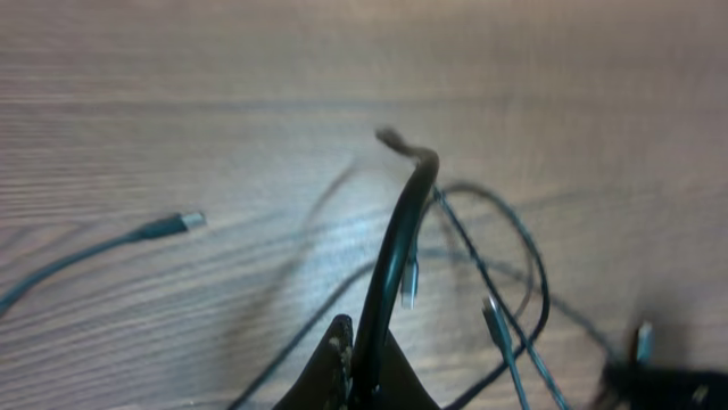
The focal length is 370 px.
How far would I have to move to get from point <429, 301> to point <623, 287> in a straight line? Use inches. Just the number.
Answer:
7.2
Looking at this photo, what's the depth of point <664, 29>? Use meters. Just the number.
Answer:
0.415
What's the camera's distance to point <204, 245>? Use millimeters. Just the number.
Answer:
260
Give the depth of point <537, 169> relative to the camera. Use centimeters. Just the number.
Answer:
33.3
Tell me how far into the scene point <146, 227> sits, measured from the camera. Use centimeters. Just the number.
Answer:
25.4
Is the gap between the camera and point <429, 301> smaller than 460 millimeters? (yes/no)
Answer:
yes
